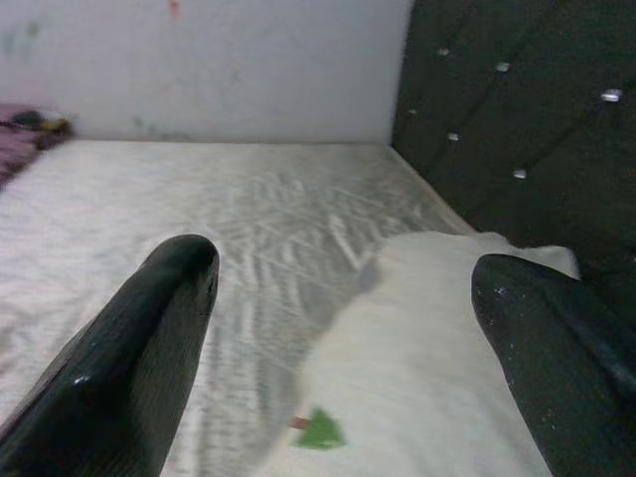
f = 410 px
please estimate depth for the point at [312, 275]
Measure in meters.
~0.781 meters
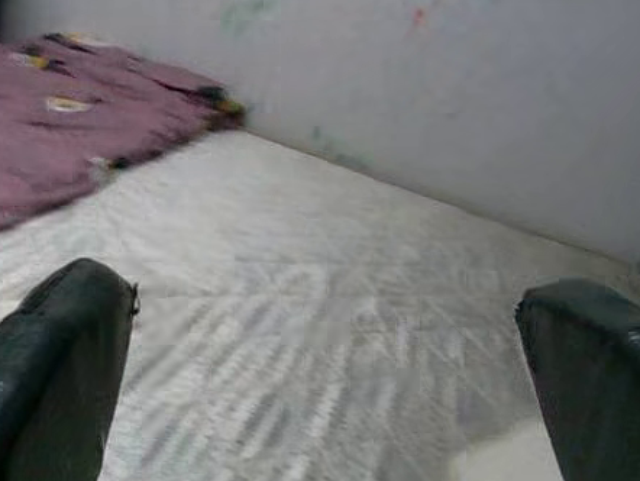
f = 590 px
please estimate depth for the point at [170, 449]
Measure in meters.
~0.566 meters
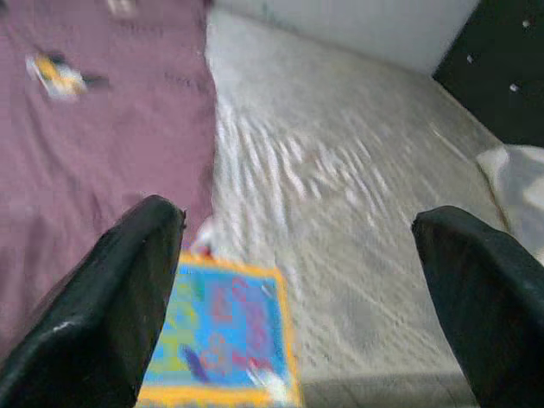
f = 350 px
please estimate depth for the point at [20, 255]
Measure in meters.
~0.303 meters
